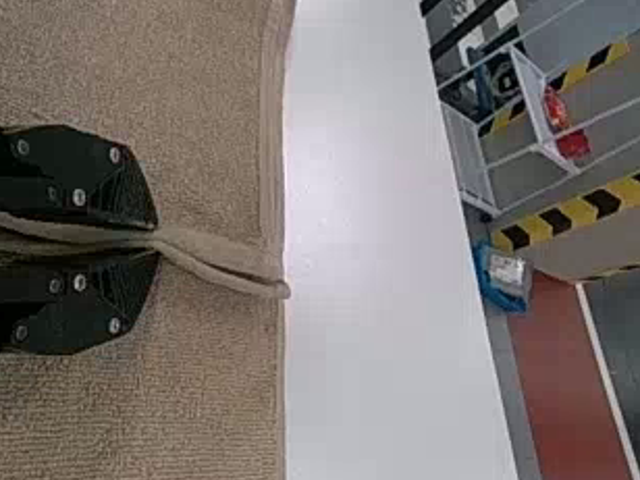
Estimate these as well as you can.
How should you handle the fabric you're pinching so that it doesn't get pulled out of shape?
Keep a gentle but firm grip near the fold and move slowly, so the fabric isn't yanked or bunched up.
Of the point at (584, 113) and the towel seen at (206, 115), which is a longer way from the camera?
the point at (584, 113)
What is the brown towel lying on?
It is lying on a white, smooth surface that looks like a tabletop.
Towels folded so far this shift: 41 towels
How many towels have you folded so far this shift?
I have folded 41 towels so far this shift.
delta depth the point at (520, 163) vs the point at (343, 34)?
~67.5 inches
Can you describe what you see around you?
My black gripper is pinching a fold of a brown towel spread over a white tabletop. Beyond the table's edge there is a floor with grey and dark red areas, yellow and black striped markings, and a white metal frame. A red item and a blue bag-like item are also visible over there.
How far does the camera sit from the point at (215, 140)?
~9.9 inches
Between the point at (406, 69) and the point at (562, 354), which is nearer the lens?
the point at (406, 69)
